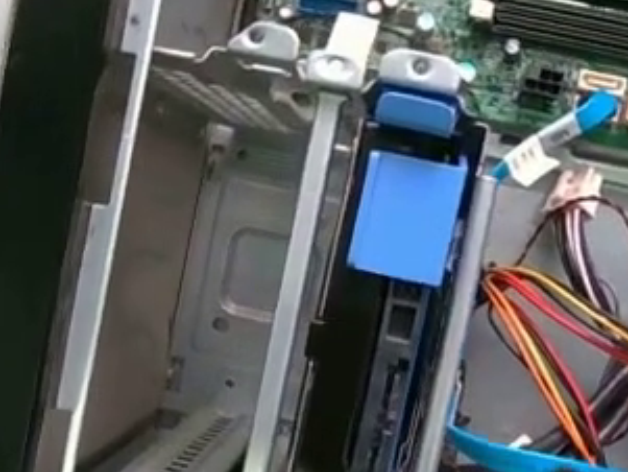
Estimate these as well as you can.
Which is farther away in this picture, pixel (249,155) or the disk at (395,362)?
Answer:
pixel (249,155)
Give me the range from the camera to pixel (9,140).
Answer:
6.7 inches
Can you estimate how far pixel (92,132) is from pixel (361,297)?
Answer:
2.6 inches
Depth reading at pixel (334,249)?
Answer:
7.2 inches
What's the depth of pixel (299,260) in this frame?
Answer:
7.2 inches
